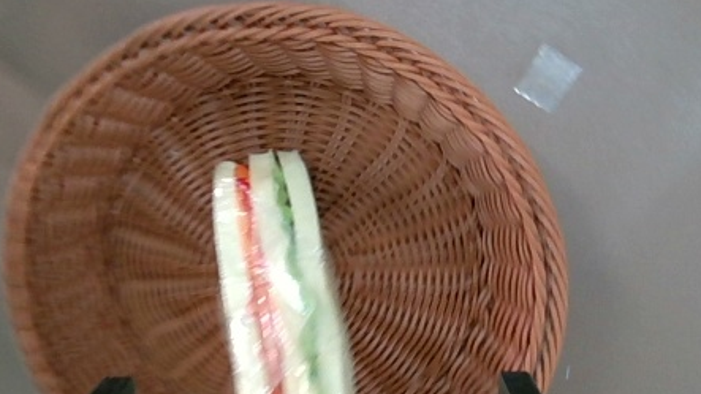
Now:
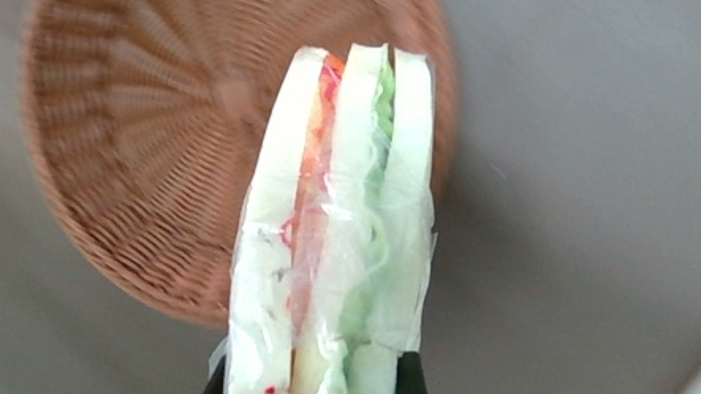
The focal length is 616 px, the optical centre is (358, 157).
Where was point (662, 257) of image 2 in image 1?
out of view
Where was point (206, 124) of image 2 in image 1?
hidden
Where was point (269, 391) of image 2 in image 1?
moved
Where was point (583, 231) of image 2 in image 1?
out of view
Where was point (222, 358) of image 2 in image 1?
on the gripper
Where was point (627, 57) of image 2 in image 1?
out of view
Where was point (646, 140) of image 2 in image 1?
out of view
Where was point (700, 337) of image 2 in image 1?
out of view
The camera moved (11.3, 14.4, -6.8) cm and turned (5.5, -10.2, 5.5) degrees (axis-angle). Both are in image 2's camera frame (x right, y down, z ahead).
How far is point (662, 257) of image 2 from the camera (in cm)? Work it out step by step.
Match in image 1: out of view, so can't triangulate
Depth ≈ 37.6 cm
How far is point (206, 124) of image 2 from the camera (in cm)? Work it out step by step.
Match in image 1: hidden, so can't triangulate
Depth ≈ 41.9 cm
